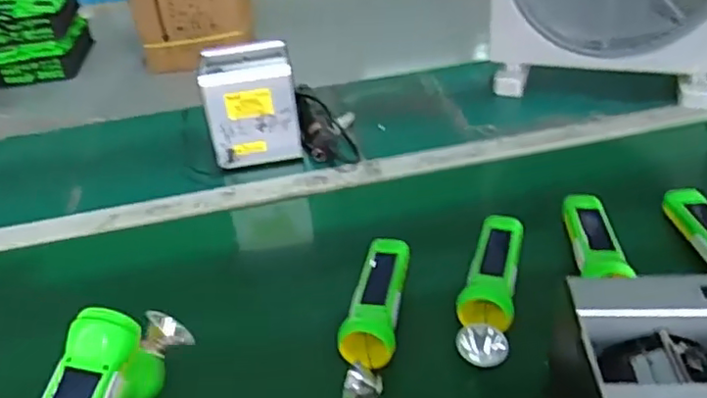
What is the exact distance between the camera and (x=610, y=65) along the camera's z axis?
3.248 ft

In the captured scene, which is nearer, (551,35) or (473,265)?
(473,265)

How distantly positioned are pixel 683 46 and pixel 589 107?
16.0 cm

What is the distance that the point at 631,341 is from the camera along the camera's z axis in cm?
45.5

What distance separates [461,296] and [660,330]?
212mm

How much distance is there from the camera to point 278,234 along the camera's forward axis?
984 mm

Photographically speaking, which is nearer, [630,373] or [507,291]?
[630,373]

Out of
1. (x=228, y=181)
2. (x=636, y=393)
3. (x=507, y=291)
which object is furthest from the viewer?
(x=228, y=181)

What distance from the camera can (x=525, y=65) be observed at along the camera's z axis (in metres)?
1.034

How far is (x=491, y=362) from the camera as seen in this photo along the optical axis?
22.98 inches

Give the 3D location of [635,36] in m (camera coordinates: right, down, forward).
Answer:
(0.431, -0.248, 0.952)

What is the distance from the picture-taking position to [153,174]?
0.953 metres

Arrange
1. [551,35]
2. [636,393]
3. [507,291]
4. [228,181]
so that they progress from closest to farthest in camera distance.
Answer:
[636,393] < [507,291] < [228,181] < [551,35]

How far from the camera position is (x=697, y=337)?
43.5 cm

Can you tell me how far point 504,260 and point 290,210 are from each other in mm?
410

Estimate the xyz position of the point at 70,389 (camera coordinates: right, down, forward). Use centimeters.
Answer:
(-20.4, 13.8, 45.0)

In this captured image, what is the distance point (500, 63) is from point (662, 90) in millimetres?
253

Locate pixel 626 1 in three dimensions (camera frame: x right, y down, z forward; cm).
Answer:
(40.9, -29.6, 93.1)

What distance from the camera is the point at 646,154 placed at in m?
0.997

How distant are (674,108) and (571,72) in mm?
165

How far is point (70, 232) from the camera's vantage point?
2.798 feet

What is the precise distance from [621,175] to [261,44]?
61.1 cm
